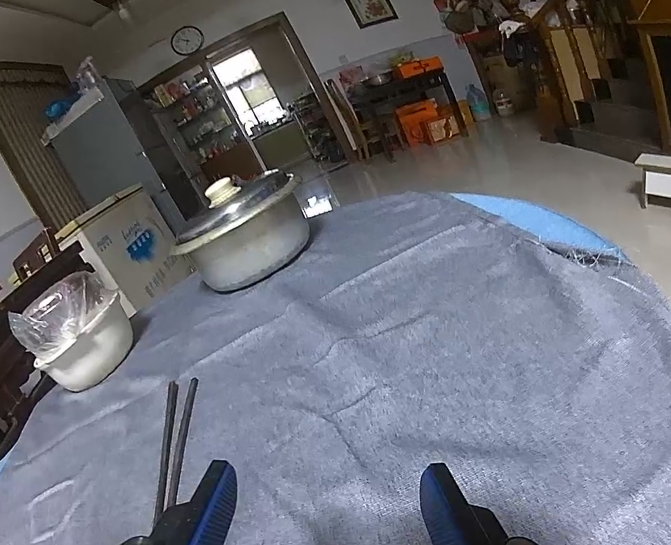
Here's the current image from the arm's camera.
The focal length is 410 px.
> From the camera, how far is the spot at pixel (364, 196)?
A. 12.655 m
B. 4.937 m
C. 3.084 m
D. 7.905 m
C
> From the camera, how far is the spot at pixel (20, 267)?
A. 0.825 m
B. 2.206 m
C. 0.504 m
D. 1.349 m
D
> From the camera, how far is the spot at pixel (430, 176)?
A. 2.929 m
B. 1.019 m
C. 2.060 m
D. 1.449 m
A
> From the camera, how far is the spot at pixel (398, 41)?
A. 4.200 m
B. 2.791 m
A
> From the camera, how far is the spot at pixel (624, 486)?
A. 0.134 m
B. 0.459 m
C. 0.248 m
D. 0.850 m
A
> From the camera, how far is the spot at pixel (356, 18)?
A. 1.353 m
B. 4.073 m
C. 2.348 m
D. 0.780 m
B
